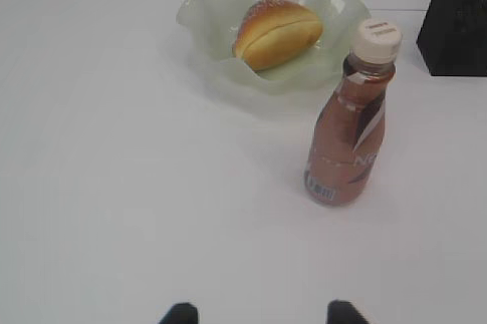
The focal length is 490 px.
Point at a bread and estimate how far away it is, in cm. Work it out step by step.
Pixel: (277, 29)
Endpoints: (243, 20), (304, 50)
Apparent span = sqrt((304 - 243)^2 + (50 - 20)^2) = 68 px
Physical span ≈ 7.8 cm
Distance = focal length * physical span / apparent span = 490 * 7.8 / 68 = 56.2 cm
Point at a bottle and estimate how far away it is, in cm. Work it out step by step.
Pixel: (348, 129)
Endpoints: (325, 202), (386, 20)
Apparent span = sqrt((386 - 325)^2 + (202 - 20)^2) = 192 px
Physical span ≈ 15.8 cm
Distance = focal length * physical span / apparent span = 490 * 15.8 / 192 = 40.3 cm
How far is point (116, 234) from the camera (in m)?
0.405
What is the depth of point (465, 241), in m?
0.432
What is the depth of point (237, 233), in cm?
41.6
